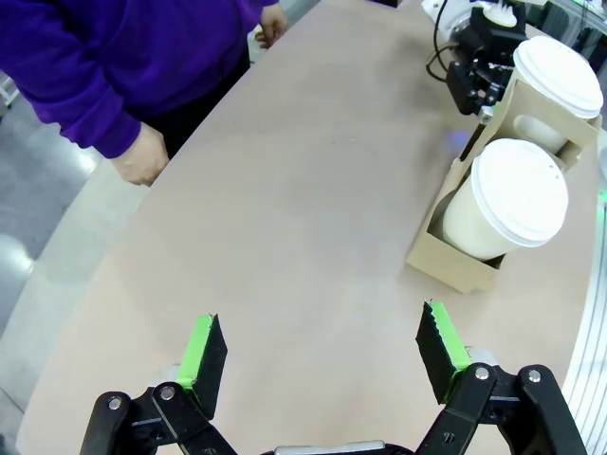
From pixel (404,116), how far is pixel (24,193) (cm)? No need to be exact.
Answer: The actual distance between pixel (404,116) and pixel (24,193) is close to 219 centimetres.
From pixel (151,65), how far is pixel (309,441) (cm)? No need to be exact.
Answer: The actual distance between pixel (151,65) and pixel (309,441) is close to 51 centimetres.
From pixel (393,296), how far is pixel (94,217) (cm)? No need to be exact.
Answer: The actual distance between pixel (393,296) and pixel (94,217) is close to 166 centimetres.
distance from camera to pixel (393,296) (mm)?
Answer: Pixel (393,296) appears at a camera distance of 374 millimetres.
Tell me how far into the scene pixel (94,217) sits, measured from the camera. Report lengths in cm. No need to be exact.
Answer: Relative to the camera, pixel (94,217) sits at a depth of 154 centimetres.
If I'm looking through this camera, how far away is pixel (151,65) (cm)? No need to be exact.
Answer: The camera sees pixel (151,65) at a depth of 41 centimetres.
